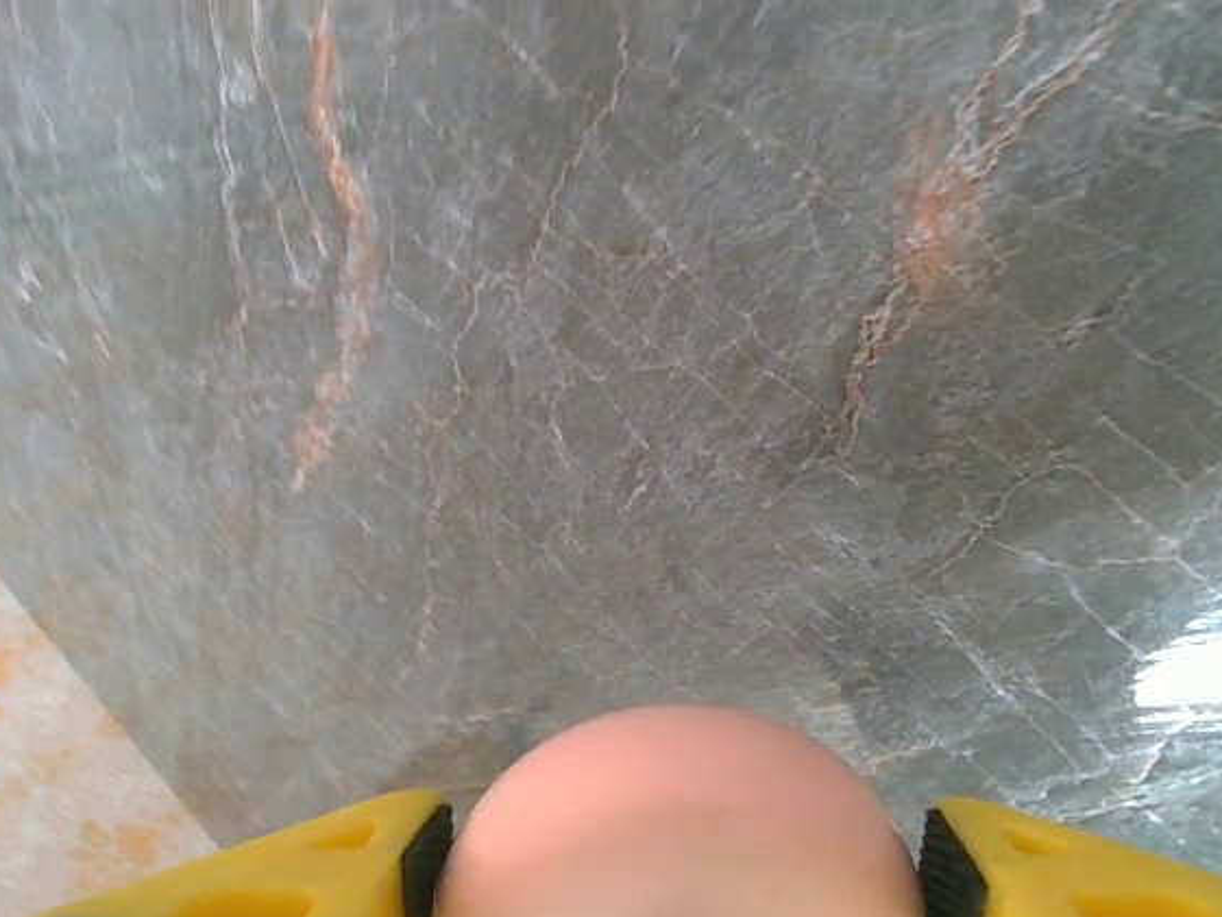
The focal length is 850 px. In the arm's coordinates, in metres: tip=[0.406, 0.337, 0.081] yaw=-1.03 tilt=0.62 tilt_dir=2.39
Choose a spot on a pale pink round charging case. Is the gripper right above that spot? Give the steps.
Pale pink round charging case: pixel (680, 883)
Spot straight below the gripper: (696, 835)
Offset right in the picture ≈ 0.006 m
Offset up in the picture ≈ 0.012 m (as if seen from straight overhead; perspective puts the point's pixel below the landing spot)
Picture right, in the arm's axes = (cos(yaw), sin(yaw)) = (cos(-1.03), sin(-1.03)) = (0.515, -0.857)
Picture up, in the arm's axes = (-sin(yaw), cos(yaw)) = (0.857, 0.515)
Move = offset right × picture right + offset up × picture up = 0.006 × (0.515, -0.857) + 0.012 × (0.857, 0.515) = (0.013, 0.001) m
New position = tip + move = (0.406, 0.337) + (0.013, 0.001) = (0.419, 0.338) m
Length of the move = √(0.013² + 0.001²) = 0.013 m
Lined up (within 0.02 m)? 0.013 < 0.02, so yes
